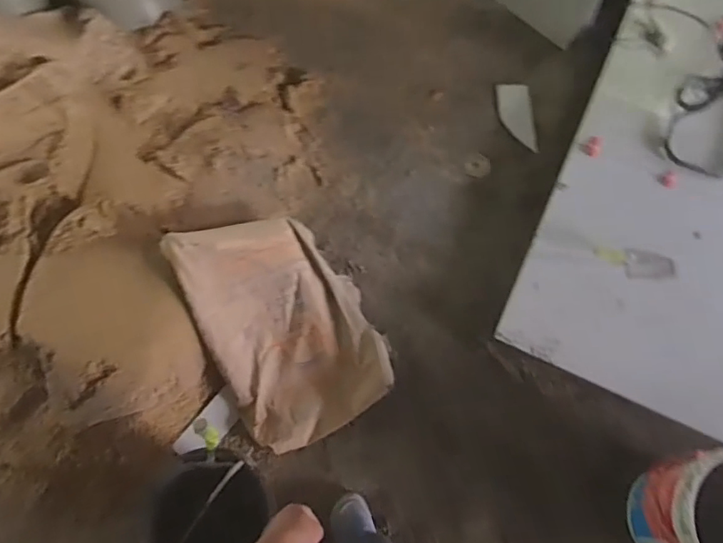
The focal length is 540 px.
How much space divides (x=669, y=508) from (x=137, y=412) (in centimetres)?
134.4

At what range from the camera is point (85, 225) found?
1.518m

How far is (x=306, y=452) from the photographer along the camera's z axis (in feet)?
4.885

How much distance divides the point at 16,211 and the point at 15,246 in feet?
0.384

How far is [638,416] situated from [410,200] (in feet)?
3.121

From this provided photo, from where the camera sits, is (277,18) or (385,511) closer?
(385,511)

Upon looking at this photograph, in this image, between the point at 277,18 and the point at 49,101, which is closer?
the point at 49,101

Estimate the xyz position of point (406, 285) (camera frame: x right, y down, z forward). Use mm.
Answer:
(143, 44, 1698)

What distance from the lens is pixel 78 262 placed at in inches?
58.14

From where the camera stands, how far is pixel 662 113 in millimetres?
1823

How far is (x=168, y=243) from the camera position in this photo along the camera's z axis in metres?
1.459

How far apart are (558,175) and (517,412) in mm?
772

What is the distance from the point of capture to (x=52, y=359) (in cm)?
143.5

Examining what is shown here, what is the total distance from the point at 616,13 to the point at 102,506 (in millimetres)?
2260

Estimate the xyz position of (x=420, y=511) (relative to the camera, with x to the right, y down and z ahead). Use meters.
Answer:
(0.158, 0.644, 1.417)

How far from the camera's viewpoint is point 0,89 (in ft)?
5.684

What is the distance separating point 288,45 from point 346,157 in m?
0.894

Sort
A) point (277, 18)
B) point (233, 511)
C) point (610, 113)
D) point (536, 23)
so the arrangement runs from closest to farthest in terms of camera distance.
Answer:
point (233, 511)
point (610, 113)
point (536, 23)
point (277, 18)

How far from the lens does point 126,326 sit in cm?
144.5

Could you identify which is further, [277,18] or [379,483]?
[277,18]

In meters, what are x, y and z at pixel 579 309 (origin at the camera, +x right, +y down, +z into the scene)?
(0.686, 0.119, 1.659)

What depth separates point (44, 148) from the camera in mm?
1643

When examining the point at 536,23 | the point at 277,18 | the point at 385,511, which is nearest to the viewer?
the point at 385,511
